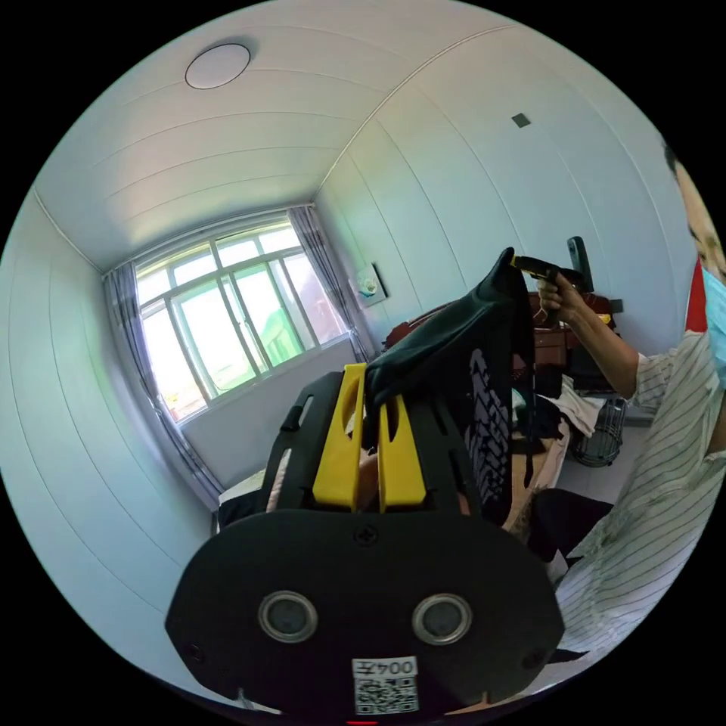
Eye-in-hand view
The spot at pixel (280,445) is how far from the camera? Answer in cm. around 7.5 centimeters
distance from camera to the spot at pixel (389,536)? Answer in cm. around 4.6 centimeters
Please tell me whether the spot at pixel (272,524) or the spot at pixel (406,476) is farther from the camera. the spot at pixel (406,476)
